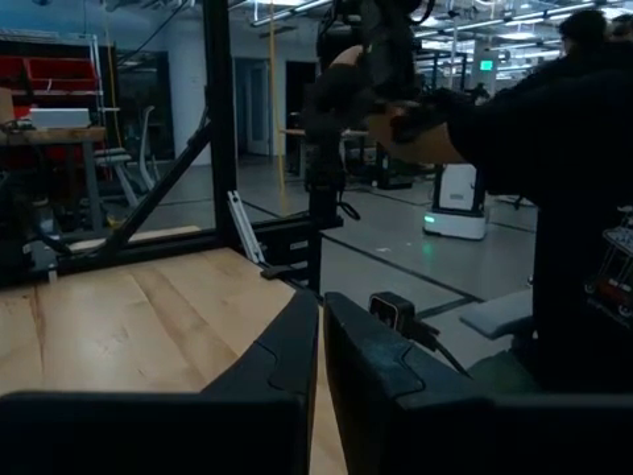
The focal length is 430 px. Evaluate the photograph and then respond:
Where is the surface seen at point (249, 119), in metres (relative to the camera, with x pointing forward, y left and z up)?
(4.705, 0.743, 1.307)

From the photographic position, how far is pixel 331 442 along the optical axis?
1.146ft

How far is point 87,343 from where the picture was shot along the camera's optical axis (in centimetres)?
48.3

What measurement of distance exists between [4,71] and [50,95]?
366 mm

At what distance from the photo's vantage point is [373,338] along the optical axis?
7.8cm

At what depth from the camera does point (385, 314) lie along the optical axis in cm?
47.7

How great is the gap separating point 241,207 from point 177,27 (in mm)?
4332

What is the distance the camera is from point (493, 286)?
2.735m

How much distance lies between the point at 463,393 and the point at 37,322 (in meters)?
0.607

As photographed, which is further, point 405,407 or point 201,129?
point 201,129

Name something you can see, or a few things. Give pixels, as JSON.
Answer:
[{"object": "person", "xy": [602, 238]}]

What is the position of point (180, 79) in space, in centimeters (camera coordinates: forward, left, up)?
(441.6, 144.1, 166.1)

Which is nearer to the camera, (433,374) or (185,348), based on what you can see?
(433,374)

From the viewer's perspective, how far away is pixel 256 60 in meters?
4.598

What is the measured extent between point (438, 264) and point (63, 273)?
2.739 m

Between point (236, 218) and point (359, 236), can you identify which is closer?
point (236, 218)

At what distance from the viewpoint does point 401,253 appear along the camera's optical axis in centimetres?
325.3

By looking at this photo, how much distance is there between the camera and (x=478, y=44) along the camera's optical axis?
181.72 inches
